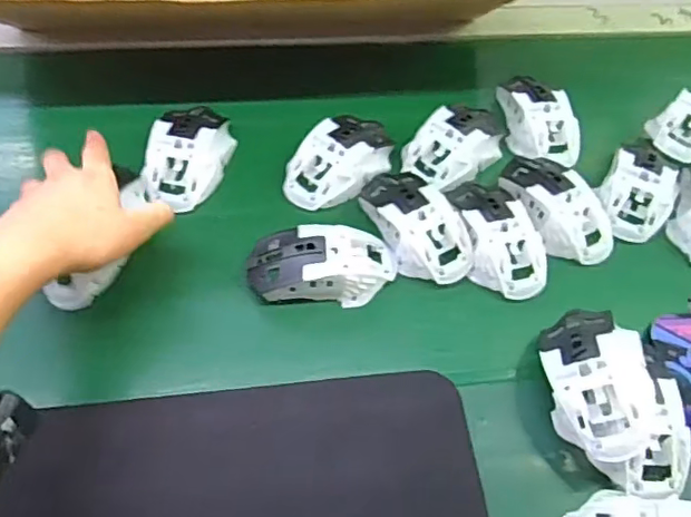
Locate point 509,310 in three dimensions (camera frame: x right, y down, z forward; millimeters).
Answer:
(129, 41, 495)

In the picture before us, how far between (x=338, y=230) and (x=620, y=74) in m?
0.44

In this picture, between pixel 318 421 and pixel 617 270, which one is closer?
pixel 318 421

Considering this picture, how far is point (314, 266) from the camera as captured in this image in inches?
18.85

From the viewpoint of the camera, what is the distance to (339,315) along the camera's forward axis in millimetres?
496

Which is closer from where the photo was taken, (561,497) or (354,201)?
(561,497)

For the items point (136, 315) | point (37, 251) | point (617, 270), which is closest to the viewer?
point (37, 251)

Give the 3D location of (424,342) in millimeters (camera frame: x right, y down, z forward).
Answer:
(60, 64, 480)

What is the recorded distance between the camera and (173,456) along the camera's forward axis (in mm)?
429

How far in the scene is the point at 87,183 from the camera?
1.446 feet

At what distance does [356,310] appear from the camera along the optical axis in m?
0.50

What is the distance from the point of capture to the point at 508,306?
0.50 meters

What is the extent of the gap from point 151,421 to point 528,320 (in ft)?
0.95

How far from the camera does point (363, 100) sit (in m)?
0.64

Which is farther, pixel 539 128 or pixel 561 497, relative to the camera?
pixel 539 128

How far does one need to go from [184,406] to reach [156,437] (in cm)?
2.7

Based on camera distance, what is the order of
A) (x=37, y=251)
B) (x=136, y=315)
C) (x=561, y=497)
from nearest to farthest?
(x=37, y=251) → (x=561, y=497) → (x=136, y=315)

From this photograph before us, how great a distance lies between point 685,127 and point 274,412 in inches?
18.28

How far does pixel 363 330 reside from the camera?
1.611 feet

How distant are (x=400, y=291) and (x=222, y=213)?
16.7cm

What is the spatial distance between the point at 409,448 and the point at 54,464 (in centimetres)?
23.3

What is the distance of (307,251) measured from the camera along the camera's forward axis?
1.580 feet

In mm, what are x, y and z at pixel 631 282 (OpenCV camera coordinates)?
(238, 20, 524)
